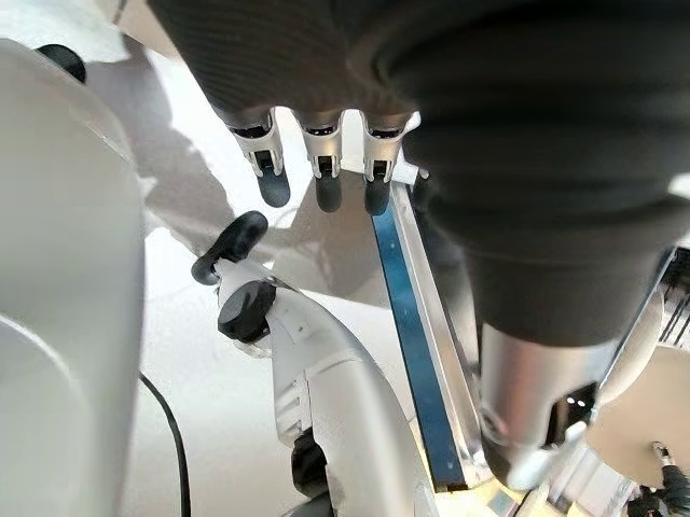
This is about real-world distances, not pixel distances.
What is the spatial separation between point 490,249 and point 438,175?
18mm

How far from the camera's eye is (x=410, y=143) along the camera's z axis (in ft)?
0.227

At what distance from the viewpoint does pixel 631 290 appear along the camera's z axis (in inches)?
2.42

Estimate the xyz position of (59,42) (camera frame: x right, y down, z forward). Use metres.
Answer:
(-0.447, -0.361, 0.510)

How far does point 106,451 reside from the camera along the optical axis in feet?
0.526

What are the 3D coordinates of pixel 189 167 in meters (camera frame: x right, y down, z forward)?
(-0.303, -0.206, 0.630)

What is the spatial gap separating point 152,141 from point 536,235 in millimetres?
694

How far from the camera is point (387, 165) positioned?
0.562ft

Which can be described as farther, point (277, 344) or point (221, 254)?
point (221, 254)

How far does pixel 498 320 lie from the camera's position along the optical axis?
75mm

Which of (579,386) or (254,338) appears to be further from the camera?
(254,338)

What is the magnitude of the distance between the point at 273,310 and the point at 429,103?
0.313 meters

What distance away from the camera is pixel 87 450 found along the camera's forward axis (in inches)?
5.89

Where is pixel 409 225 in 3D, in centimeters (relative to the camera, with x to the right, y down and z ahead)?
(8.7, -8.0, 51.6)

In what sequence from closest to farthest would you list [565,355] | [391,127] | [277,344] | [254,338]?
[565,355] → [391,127] → [277,344] → [254,338]

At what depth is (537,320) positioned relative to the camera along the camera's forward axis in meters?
0.069

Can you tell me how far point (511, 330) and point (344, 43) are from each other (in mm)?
67

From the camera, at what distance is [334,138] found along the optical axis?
160mm

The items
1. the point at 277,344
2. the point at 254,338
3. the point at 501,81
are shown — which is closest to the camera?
the point at 501,81

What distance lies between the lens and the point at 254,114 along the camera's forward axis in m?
0.102

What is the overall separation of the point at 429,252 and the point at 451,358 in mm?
173

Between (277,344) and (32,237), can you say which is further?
(277,344)

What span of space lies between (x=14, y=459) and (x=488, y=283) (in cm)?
17.6
